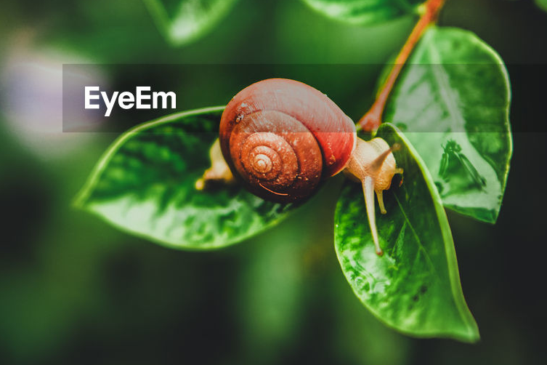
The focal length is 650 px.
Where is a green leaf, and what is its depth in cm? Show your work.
Position in the image: (169, 187)
Endpoints: (99, 161), (277, 221)
Size in pixels = sqrt((277 - 99)^2 + (221 - 161)^2) = 188 px
Real size ≈ 2.9 cm
Distance = focal length * real size / size in pixels = 650 * 2.9 / 188 = 10.0 cm
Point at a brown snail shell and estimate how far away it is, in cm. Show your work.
Position in the image: (285, 139)
Endpoints: (219, 128), (351, 151)
Size in pixels = sqrt((351 - 219)^2 + (151 - 128)^2) = 134 px
Real size ≈ 1.8 cm
Distance = focal length * real size / size in pixels = 650 * 1.8 / 134 = 8.7 cm
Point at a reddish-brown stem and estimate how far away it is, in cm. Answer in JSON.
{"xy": [435, 3], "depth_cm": 11.0}
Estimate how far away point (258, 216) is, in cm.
9.8
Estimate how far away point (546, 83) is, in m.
0.157
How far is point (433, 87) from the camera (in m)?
0.100
